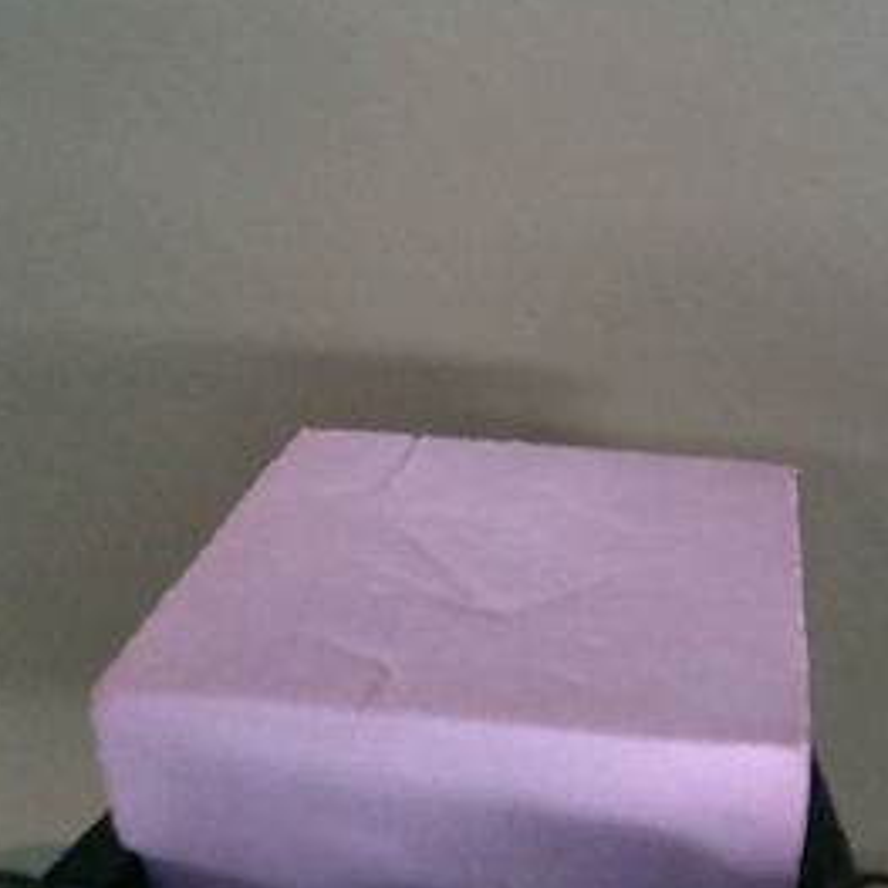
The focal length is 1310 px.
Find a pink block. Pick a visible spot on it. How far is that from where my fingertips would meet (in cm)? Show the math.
Where the fingertips would meet: pixel (495, 816), depth: about 16.4 cm
Pink block: pixel (450, 737), depth: about 11.4 cm
Forward = object depth - fingertip depth = 11.4 - 16.4 = -5.0 cm
Right of the fingertips: about -0.1 cm
Down from the fingertips: about -2.6 cm
Total distance = sqrt(forward^2 + right^2 + down^2) = sqrt((-5.0)^2 + (-0.1)^2 + (-2.6)^2) = 5.6 cm
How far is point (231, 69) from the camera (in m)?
0.206
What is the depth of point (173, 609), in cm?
12.9
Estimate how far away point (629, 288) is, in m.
0.214
